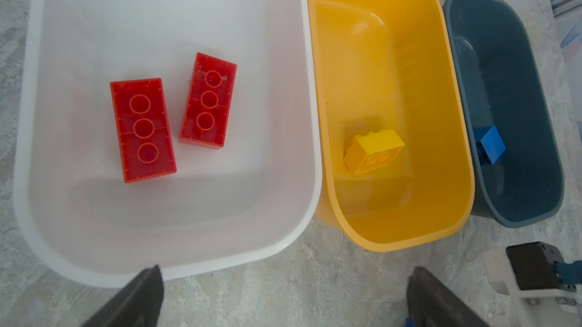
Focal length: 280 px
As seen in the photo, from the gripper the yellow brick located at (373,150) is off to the right.
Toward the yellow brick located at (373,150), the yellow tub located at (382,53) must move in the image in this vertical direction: down.
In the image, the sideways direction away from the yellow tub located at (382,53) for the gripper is left.
